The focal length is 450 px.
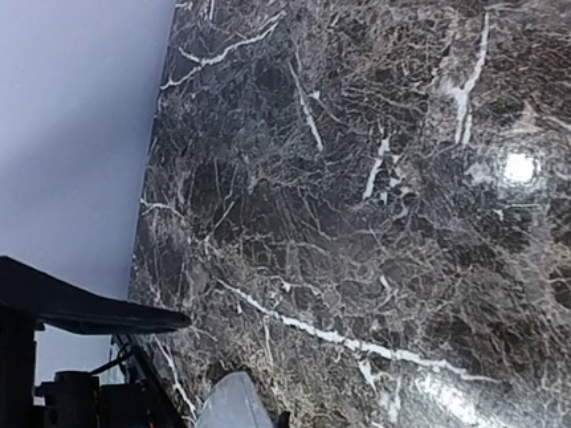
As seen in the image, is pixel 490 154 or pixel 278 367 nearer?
pixel 490 154

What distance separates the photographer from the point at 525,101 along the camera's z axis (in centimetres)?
18.8

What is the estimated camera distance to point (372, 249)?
264mm

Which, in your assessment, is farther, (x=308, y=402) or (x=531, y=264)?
(x=308, y=402)

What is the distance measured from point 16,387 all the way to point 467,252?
8.36 inches

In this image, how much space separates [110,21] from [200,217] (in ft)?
1.108

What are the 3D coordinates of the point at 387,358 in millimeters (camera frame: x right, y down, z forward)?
(60, 81, 247)

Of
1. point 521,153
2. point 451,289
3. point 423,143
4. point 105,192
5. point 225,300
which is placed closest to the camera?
point 521,153

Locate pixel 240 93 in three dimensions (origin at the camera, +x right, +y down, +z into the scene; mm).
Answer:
(-40, -110, 404)

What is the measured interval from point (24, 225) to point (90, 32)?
29.3 centimetres

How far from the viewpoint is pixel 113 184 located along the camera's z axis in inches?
24.99

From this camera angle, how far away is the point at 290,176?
335 millimetres

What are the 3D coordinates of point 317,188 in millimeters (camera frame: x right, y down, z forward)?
(22, -17, 309)

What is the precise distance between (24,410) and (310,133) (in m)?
0.249

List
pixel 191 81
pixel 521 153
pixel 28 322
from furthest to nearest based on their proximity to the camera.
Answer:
1. pixel 191 81
2. pixel 521 153
3. pixel 28 322

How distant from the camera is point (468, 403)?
0.200m

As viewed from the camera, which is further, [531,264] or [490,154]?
[490,154]

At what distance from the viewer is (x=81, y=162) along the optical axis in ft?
1.963

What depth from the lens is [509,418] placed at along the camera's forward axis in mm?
181

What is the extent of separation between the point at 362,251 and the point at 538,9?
167 mm

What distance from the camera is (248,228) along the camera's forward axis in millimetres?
377

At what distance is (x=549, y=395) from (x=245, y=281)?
0.260m

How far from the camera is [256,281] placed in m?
0.362
